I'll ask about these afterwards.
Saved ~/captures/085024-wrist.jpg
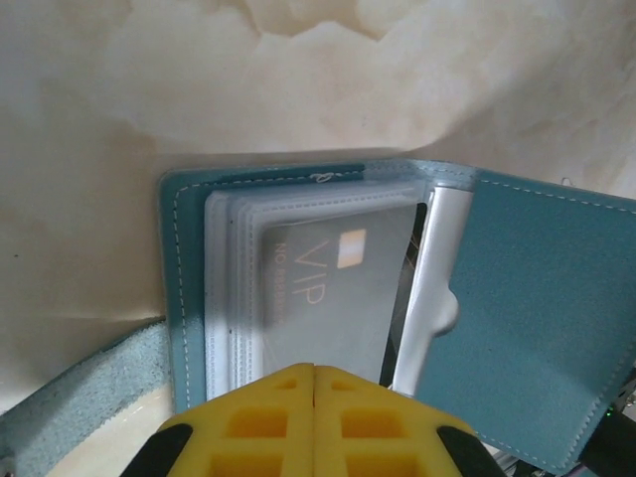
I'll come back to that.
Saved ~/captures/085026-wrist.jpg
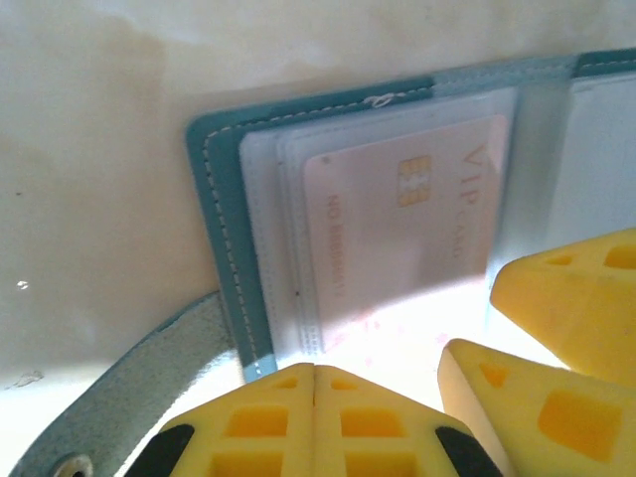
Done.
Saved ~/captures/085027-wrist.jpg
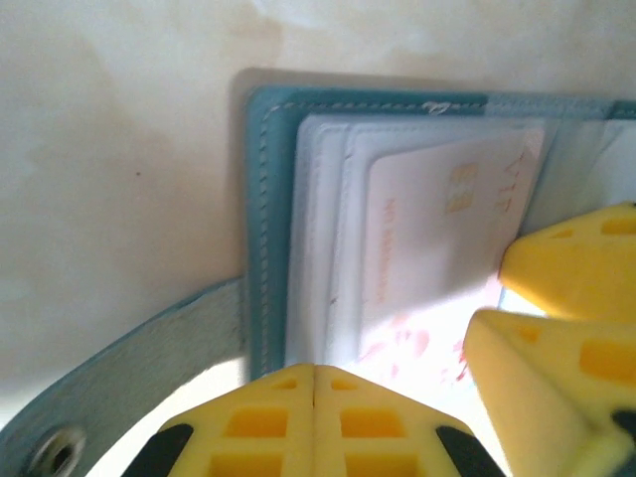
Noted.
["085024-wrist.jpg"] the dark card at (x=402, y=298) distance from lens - 13.6 cm
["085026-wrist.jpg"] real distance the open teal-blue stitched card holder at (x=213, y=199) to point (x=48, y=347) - 4.9 cm
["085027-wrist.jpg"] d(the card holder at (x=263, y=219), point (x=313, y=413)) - 3.9 cm
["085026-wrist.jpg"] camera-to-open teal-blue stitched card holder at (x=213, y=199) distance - 8.2 cm
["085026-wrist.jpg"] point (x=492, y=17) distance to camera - 9.3 cm
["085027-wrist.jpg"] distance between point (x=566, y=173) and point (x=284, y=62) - 8.8 cm
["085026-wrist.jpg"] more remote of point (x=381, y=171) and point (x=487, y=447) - point (x=381, y=171)
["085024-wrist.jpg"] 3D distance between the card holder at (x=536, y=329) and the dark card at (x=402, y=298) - 4.4 cm
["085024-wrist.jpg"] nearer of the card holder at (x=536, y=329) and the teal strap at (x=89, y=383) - the teal strap
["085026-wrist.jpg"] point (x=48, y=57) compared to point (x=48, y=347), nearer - point (x=48, y=57)
